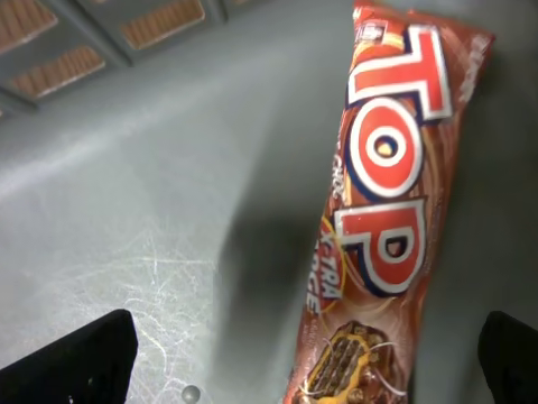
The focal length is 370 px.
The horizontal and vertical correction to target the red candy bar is 0.038 metres to the right and 0.064 metres up.
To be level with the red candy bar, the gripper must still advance 0.054 metres.
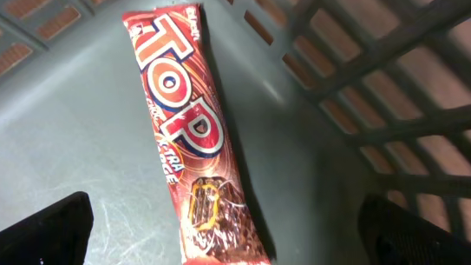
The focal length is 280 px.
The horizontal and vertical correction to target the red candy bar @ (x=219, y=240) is 0.001 metres to the left and 0.066 metres down.
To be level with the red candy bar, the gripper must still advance 0.041 metres.
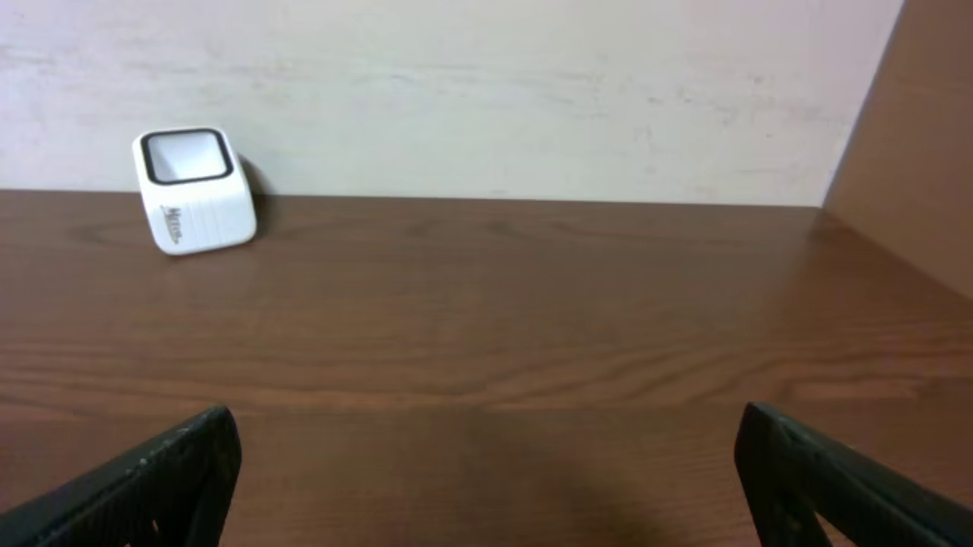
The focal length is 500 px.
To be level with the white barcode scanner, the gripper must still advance 0.355 metres.
